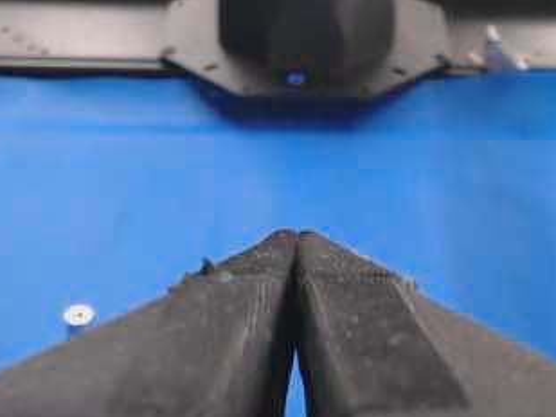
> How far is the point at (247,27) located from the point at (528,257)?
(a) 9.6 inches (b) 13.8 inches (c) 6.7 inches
(a) 9.6 inches
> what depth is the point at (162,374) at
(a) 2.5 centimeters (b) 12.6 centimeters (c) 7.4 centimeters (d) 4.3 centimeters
(c) 7.4 centimeters
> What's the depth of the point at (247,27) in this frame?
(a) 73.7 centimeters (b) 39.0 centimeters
(a) 73.7 centimeters
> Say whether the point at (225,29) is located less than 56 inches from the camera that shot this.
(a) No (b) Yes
(b) Yes
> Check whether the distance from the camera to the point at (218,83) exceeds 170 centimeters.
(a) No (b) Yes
(a) No
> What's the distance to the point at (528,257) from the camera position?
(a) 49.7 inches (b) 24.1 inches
(b) 24.1 inches
